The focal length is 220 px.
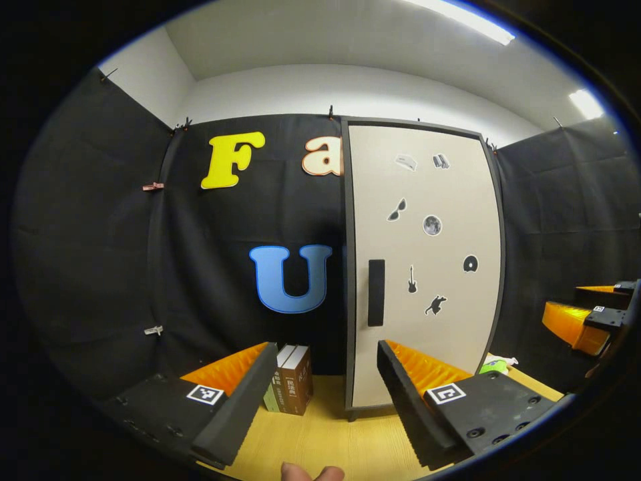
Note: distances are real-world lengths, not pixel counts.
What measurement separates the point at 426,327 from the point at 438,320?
0.032 metres

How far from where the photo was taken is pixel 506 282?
83.4cm

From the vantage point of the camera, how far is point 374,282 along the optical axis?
363 mm

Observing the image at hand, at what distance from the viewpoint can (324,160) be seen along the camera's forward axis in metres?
0.884

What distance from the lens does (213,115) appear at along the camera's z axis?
2.892 feet

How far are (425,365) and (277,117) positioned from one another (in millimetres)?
1149

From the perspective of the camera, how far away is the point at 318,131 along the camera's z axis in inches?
35.28

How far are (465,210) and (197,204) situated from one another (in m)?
0.967

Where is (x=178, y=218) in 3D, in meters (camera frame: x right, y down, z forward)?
(-0.616, -0.113, 0.777)

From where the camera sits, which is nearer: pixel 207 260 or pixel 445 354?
pixel 445 354

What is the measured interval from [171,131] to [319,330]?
1356 mm

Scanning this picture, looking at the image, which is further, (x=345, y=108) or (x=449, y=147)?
(x=345, y=108)

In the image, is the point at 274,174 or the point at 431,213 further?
the point at 274,174

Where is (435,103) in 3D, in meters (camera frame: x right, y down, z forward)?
(0.687, -0.956, 0.903)

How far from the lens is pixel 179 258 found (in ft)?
2.540

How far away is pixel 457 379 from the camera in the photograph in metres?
0.071

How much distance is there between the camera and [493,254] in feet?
1.223

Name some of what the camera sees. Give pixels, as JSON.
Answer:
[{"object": "light wooden table", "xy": [327, 434]}]
